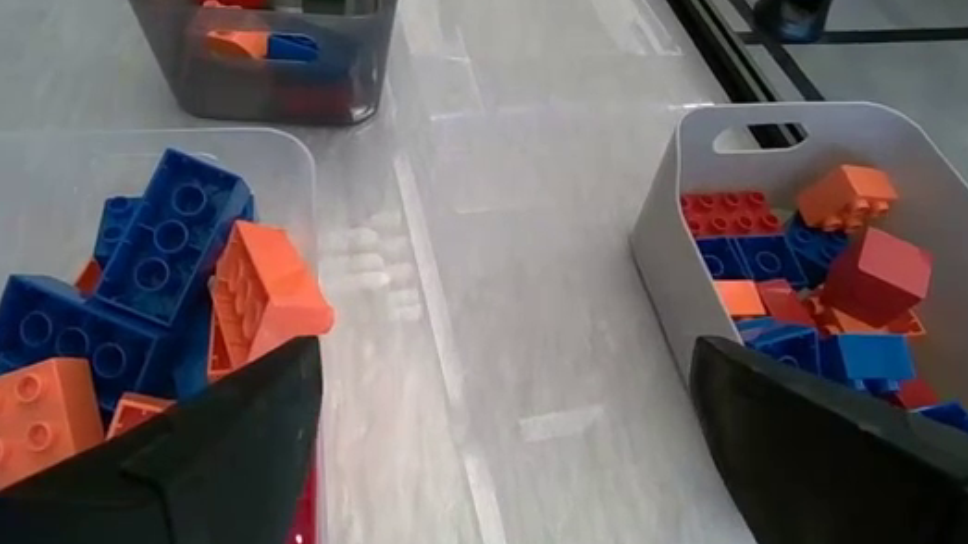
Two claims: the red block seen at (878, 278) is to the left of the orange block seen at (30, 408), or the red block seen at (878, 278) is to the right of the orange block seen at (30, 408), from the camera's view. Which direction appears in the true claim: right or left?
right
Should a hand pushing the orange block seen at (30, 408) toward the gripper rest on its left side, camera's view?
yes
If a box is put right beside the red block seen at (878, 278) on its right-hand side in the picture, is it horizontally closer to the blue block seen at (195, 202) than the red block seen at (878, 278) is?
no
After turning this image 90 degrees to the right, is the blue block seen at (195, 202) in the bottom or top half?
top
